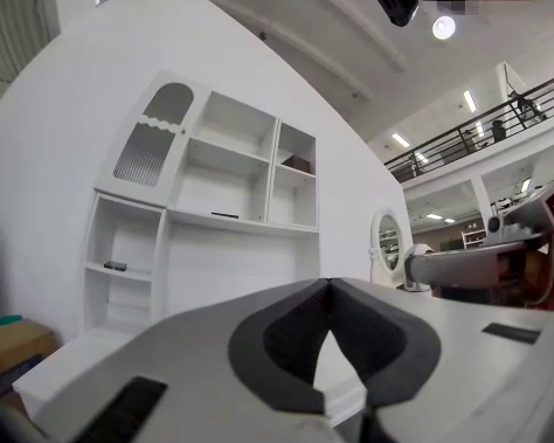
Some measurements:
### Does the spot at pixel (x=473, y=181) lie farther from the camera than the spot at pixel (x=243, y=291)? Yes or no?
Yes.

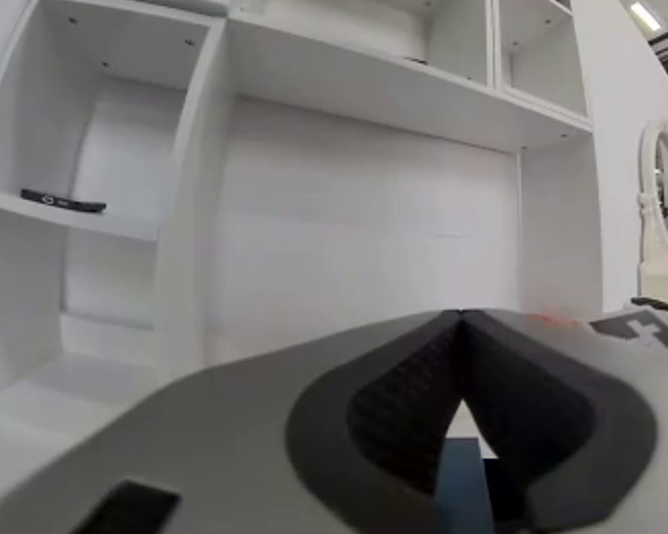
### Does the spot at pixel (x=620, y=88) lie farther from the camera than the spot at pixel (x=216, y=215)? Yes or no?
Yes.

